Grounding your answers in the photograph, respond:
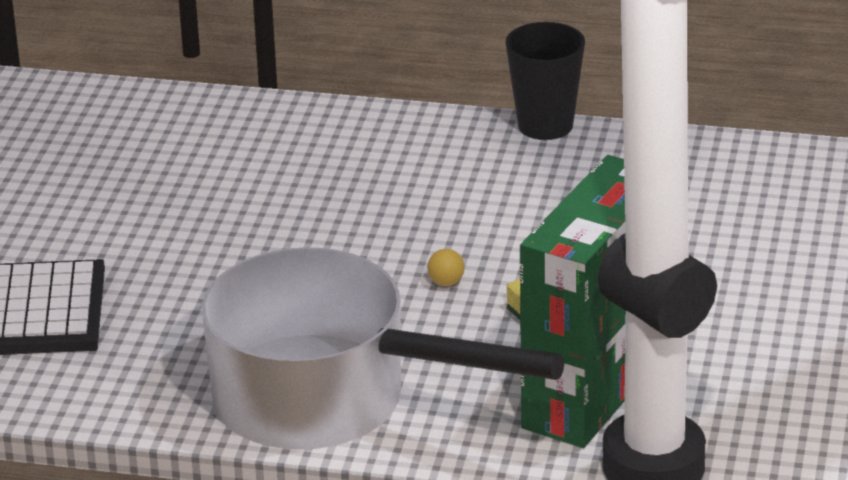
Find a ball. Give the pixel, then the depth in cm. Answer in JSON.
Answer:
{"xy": [445, 267], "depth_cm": 270.0}

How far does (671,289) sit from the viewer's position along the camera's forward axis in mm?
2339

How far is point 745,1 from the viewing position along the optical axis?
484.8 centimetres

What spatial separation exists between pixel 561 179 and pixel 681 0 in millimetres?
667

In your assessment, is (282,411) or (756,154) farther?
(756,154)

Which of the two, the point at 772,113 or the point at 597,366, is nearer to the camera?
the point at 597,366

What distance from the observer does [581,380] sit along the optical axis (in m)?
2.475

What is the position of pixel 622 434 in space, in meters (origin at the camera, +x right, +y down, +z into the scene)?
(0.165, 0.162, 2.472)

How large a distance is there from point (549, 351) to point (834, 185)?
1.610ft

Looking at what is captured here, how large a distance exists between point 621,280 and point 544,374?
10.9 centimetres

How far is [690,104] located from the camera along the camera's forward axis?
458.2cm

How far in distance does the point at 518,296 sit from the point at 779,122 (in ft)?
6.367

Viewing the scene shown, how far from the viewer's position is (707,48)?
4724 millimetres

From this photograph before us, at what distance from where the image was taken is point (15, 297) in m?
2.695

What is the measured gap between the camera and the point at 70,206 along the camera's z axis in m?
2.851

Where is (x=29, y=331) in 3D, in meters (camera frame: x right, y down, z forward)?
(-0.352, 0.082, 2.650)

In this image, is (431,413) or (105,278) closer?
(431,413)

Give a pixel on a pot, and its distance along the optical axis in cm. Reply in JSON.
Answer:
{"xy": [319, 322], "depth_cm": 264.8}

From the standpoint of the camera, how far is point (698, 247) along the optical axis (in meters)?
2.764
